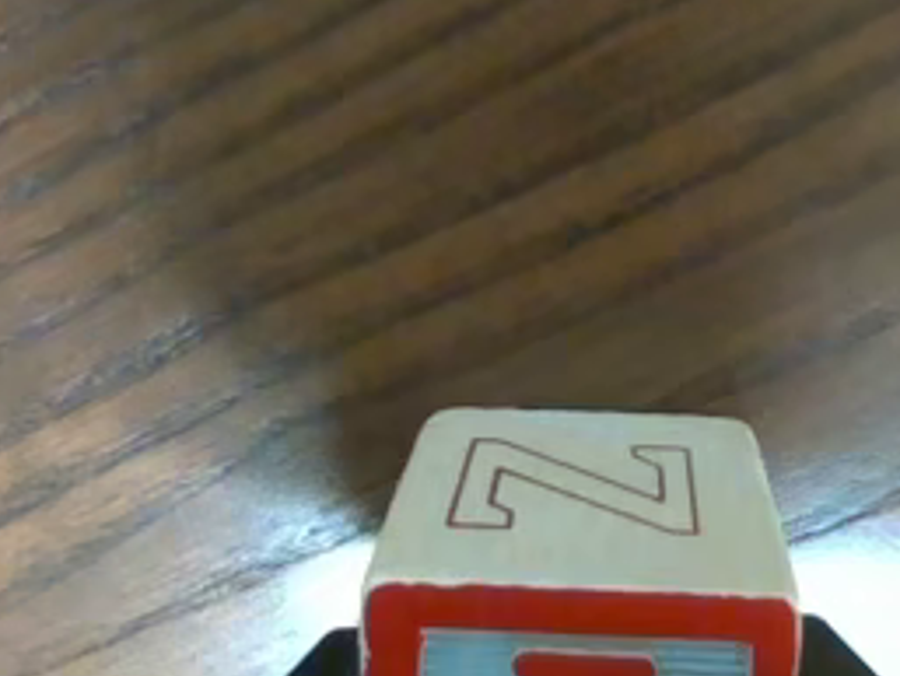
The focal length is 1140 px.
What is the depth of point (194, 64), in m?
0.097
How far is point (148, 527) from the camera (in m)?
0.110
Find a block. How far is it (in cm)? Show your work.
Location: (579, 632)
Opposite edges: (361, 665), (795, 672)
Apparent size = √((795 - 361)² + (672 - 665)²) = 434 px
Real size ≈ 2.9 cm
Distance from the camera = focal length × real size / apparent size = 1140 × 2.9 / 434 = 7.6 cm
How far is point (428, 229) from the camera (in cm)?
10.0
